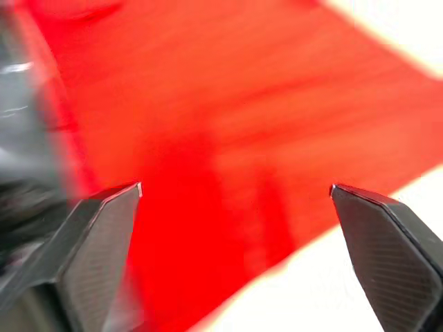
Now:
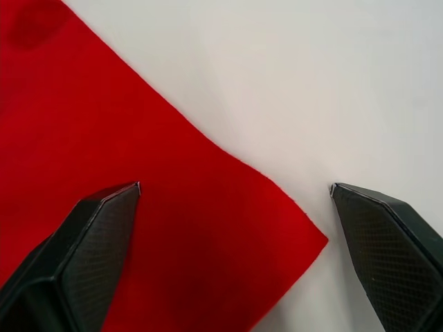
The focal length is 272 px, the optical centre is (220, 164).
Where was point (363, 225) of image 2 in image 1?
on the gripper
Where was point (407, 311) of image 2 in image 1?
on the gripper
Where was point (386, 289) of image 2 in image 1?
on the gripper
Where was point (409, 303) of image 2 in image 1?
on the gripper
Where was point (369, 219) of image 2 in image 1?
on the gripper
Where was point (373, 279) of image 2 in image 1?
on the gripper
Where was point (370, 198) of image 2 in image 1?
on the gripper
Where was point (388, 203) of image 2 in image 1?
on the gripper
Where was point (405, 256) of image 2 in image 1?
on the gripper
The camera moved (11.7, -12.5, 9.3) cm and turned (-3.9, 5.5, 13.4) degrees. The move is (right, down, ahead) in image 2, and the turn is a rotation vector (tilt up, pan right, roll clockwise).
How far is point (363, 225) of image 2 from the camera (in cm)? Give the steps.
In image 1: it moves with the camera, so can't triangulate
Depth ≈ 8.1 cm
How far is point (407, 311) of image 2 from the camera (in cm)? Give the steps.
In image 1: it moves with the camera, so can't triangulate
Depth ≈ 6.2 cm
